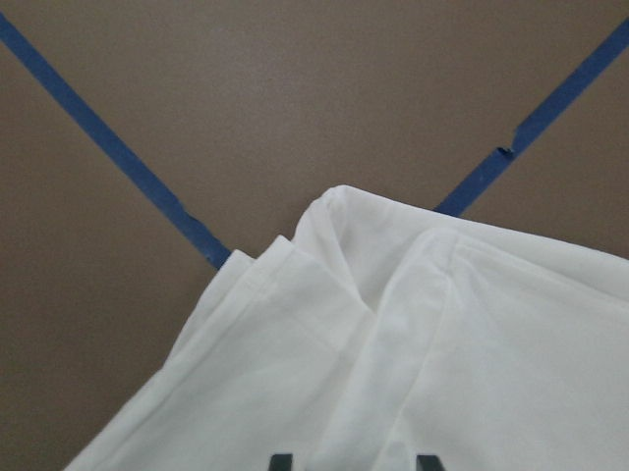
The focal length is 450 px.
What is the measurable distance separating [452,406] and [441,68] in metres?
0.156

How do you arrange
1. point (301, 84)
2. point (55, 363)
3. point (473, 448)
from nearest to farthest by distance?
point (473, 448)
point (55, 363)
point (301, 84)

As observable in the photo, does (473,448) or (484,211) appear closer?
(473,448)

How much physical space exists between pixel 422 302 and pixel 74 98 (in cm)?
19.9

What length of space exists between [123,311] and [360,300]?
0.346 ft

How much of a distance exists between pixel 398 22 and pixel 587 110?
3.95 inches

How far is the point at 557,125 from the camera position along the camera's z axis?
21.1 cm

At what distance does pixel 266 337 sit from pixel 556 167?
0.490 ft

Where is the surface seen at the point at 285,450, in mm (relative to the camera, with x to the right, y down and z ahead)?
(-12, 83, 174)

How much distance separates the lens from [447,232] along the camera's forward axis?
0.643 ft

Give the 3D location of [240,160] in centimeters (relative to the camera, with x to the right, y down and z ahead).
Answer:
(-3.6, -3.5, 21.8)

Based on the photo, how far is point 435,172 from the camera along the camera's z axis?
209mm

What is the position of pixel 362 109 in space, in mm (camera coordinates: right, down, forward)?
(22, -60, 220)

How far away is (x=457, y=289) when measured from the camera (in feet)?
0.628

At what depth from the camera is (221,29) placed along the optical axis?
0.777 ft

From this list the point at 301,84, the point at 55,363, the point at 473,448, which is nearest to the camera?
the point at 473,448

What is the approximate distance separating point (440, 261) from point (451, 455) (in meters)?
0.076

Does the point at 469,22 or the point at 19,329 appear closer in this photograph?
the point at 19,329

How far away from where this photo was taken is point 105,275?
207 millimetres

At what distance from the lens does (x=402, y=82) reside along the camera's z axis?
222 mm

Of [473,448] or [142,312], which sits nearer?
[473,448]

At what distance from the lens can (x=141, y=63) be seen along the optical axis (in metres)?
0.235

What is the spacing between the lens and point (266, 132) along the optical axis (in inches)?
8.67
